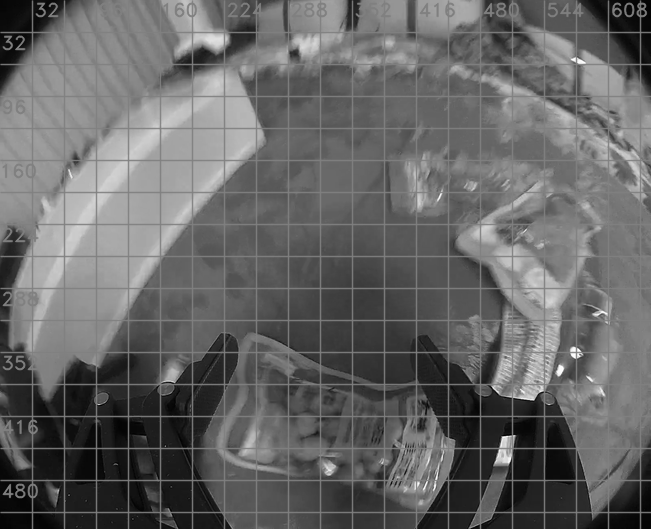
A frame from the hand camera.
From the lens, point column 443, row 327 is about 6 inches away.
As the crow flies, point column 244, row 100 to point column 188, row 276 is 8 inches.
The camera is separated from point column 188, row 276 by 8 inches.
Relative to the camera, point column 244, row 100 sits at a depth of 9 inches.
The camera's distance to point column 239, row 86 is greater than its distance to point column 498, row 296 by 3 inches.
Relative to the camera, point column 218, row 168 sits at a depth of 10 inches.
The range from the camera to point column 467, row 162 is 8 inches.
